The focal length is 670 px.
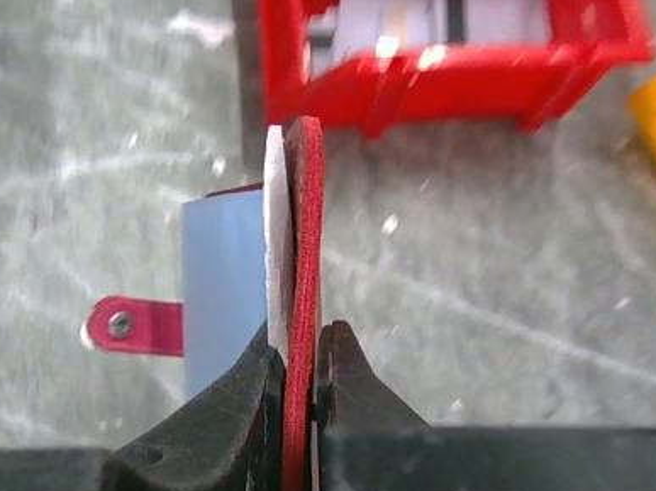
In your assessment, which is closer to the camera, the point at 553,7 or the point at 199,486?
the point at 199,486

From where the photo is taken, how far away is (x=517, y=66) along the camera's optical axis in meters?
0.300

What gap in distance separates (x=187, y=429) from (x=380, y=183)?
279 mm

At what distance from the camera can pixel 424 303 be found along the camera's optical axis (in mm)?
341

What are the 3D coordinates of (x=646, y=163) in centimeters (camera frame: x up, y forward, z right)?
(4.7, 37.6, 18.2)

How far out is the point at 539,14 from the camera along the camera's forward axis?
14.98 inches

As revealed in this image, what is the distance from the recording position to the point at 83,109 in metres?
0.351

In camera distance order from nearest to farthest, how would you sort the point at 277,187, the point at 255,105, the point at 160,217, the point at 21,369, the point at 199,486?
1. the point at 199,486
2. the point at 277,187
3. the point at 21,369
4. the point at 160,217
5. the point at 255,105

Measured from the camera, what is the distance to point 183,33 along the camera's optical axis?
36.9 centimetres

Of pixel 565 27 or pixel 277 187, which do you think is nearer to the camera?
pixel 277 187

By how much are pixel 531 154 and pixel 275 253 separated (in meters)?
0.283

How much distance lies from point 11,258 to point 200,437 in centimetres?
28.0

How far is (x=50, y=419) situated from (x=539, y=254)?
10.14 inches

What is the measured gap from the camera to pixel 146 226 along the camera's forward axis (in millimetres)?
337

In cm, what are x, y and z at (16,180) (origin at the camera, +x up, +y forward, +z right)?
(3.3, 33.7, -15.7)

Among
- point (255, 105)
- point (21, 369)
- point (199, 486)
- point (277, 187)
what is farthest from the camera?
point (255, 105)

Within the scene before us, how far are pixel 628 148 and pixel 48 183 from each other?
31.6 centimetres

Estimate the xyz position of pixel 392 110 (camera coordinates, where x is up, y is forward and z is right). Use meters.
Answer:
(0.065, 0.323, 0.031)

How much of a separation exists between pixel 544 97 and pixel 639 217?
0.311 ft

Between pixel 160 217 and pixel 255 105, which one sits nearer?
pixel 160 217

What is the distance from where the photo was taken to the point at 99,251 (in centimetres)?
33.2

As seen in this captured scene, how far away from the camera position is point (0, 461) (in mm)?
34

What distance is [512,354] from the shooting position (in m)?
0.338
